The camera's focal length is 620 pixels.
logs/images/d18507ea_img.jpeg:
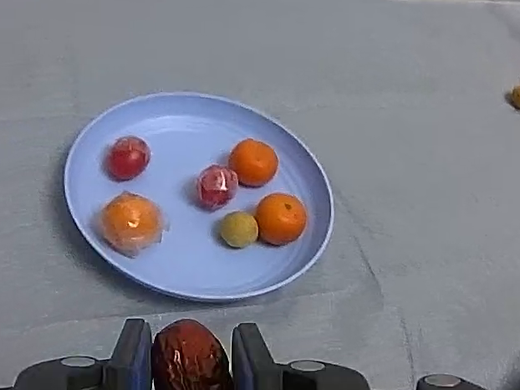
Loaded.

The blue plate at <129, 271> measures 20 cm across.
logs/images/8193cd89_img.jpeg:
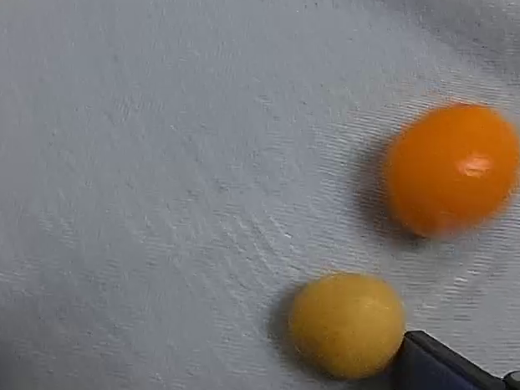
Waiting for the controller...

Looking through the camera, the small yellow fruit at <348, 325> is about 14 cm away.
